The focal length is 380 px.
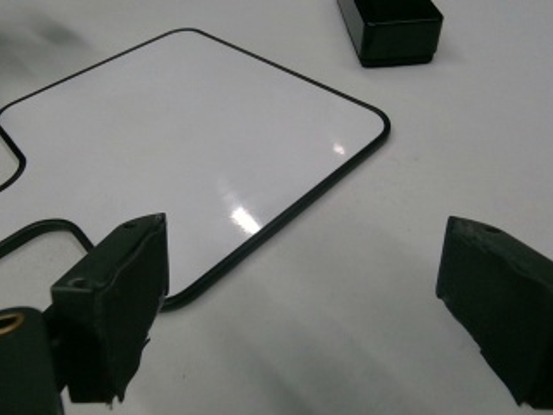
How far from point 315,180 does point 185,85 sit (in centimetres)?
12.2

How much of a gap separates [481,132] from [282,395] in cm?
16.6

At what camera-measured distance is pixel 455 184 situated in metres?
0.18

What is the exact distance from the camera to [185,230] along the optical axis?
0.17 meters

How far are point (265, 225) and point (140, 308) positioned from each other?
9.1cm

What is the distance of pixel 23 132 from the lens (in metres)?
0.23

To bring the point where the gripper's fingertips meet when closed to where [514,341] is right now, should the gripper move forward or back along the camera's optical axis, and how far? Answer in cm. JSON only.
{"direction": "back", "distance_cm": 3.9}

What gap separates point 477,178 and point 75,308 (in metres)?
0.17

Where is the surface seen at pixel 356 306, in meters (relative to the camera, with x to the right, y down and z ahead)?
(0.030, 0.037, 0.140)

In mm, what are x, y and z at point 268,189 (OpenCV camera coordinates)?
(-4, -9, 178)

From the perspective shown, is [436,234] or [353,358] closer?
[353,358]

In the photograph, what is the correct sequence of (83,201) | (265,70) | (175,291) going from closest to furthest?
(175,291) < (83,201) < (265,70)

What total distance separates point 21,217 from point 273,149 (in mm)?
129

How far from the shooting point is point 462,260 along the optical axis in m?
0.09

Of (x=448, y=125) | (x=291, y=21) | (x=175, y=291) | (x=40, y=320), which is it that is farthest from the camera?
(x=291, y=21)

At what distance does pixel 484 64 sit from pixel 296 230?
0.589ft

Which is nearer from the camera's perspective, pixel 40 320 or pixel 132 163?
pixel 40 320

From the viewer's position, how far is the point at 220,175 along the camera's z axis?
0.19 m

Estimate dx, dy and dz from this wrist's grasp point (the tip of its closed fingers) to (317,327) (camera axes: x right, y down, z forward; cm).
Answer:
(0.9, 3.7, 2.3)

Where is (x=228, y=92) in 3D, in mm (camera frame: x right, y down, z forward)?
(-30, -73, 236)

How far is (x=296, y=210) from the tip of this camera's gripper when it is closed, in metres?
0.06

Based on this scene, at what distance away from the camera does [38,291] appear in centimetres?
15.2

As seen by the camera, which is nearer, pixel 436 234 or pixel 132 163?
pixel 436 234

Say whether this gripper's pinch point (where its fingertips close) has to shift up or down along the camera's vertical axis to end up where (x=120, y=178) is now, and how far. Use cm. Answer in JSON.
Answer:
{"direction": "up", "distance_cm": 2.1}

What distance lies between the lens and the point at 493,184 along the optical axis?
175mm

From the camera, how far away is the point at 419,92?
0.744 ft

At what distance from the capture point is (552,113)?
0.680 ft
